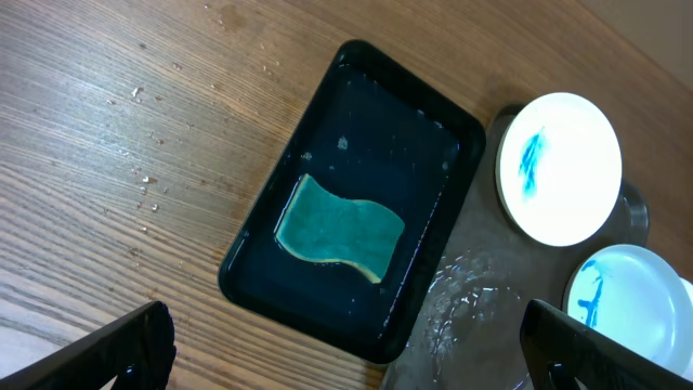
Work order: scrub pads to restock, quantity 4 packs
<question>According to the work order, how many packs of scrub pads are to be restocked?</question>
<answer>The work order calls for 4 packs of scrub pads.</answer>
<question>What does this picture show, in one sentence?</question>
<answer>It shows an overhead view of a dishwashing-style setup, with a sponge in a black tray and blue-stained white dishes on a wooden surface.</answer>
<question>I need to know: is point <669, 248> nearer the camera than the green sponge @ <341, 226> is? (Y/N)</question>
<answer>N</answer>
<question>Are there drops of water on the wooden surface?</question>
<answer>Yes, there are.</answer>
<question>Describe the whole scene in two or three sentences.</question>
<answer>A black rectangular tray holding a wavy green sponge sits on a wet wooden surface. To the right, white round dishes with blue smears rest on or beside a wet, dark grey tray-like surface. Two black gripper fingers reach in from the bottom corners.</answer>
